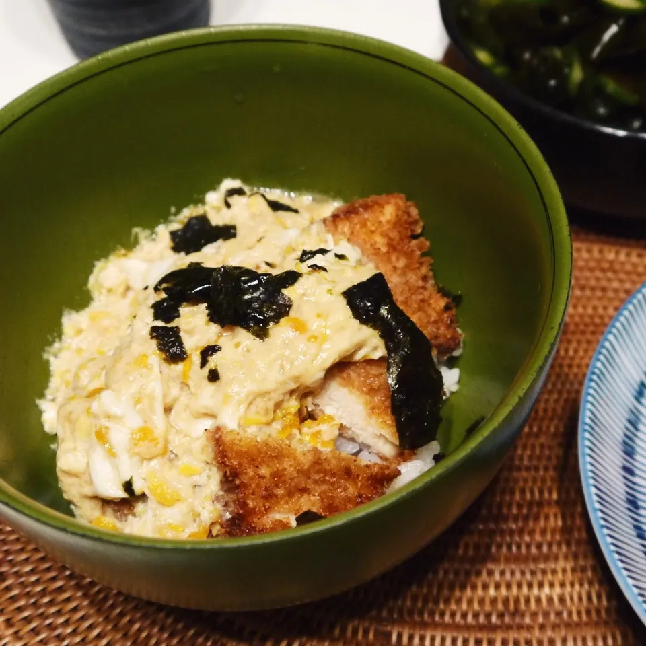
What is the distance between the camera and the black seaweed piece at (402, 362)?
29.4 centimeters
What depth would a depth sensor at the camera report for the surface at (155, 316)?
30.5 centimeters
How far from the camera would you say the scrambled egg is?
29.2 centimeters
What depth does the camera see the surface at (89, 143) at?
32.9 centimeters
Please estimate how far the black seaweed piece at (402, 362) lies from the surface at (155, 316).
7.3 centimeters
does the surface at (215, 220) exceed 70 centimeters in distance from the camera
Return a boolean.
false
